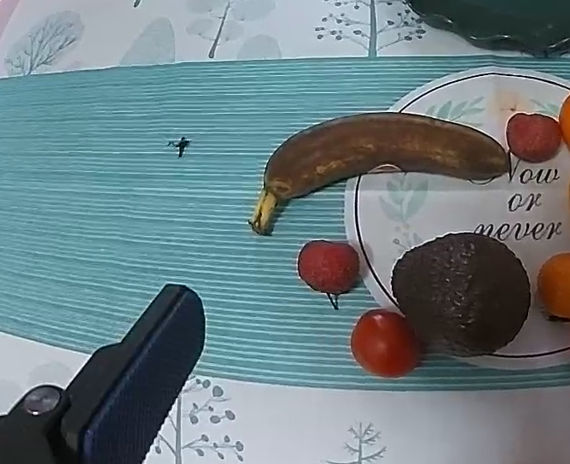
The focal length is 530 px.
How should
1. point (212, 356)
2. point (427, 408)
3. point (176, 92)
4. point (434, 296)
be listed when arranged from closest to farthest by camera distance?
point (434, 296) < point (427, 408) < point (212, 356) < point (176, 92)

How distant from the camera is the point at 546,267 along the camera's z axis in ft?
0.80

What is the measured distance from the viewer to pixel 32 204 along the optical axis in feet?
1.24

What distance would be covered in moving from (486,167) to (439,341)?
0.11m

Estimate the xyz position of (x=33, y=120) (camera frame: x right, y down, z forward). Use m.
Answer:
(-0.224, -0.086, 0.416)

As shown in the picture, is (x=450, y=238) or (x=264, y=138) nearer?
(x=450, y=238)

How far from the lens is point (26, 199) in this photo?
381 millimetres

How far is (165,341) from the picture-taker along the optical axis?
10.5 cm

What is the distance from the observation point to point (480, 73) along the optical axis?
334 millimetres

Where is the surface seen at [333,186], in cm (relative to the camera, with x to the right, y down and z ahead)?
(3.0, -2.8, 32.4)

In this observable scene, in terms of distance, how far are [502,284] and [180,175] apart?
0.728ft

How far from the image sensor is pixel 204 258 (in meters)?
0.33

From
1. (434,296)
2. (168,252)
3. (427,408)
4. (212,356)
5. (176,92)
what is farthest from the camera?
(176,92)

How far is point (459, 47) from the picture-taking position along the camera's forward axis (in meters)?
0.35

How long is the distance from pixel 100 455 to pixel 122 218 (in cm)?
28.9

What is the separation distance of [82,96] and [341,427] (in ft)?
1.07

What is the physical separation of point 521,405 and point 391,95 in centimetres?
21.7

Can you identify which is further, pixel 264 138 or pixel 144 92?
pixel 144 92

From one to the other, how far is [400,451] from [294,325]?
0.297ft

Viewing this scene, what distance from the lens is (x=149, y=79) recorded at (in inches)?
15.83

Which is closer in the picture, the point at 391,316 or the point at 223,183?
the point at 391,316

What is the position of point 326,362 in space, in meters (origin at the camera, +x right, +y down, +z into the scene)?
(0.020, 0.072, 0.281)

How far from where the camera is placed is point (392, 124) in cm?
29.4
